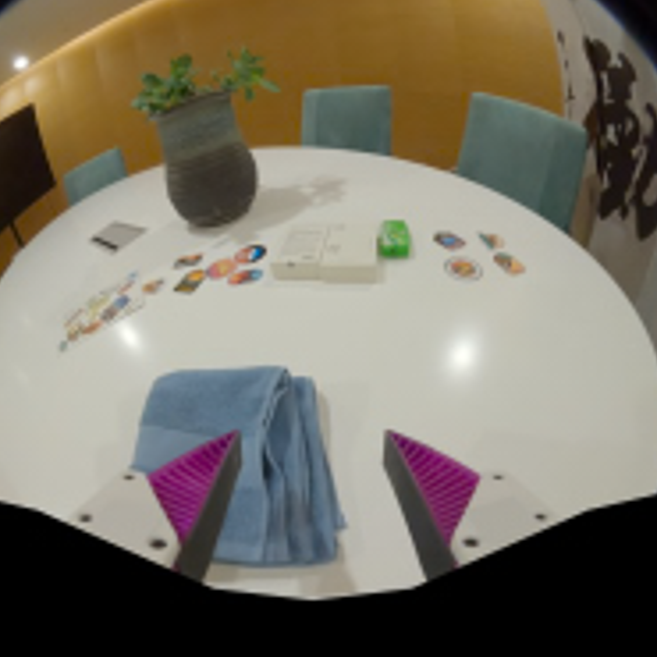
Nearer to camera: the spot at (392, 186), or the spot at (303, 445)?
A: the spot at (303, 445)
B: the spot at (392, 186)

A

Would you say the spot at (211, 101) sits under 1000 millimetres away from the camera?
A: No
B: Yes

B

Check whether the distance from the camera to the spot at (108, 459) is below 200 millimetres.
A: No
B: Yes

A

